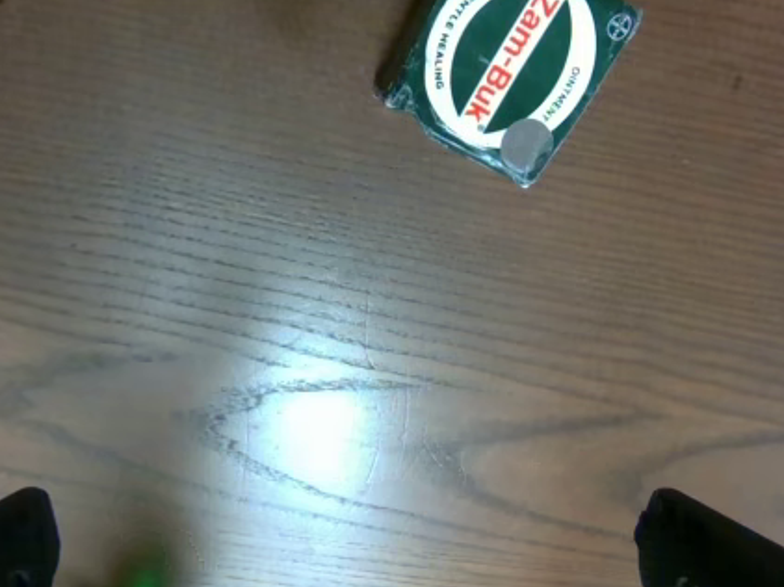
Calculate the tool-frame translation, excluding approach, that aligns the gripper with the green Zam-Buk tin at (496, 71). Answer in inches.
To center the green Zam-Buk tin at (496, 71) on the tool axis, the gripper moves 1.9 in right and 2.2 in up.
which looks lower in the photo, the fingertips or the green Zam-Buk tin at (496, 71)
The fingertips are lower in the photo.
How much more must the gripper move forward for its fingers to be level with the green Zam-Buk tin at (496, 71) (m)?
The green Zam-Buk tin at (496, 71): 0.135 m.
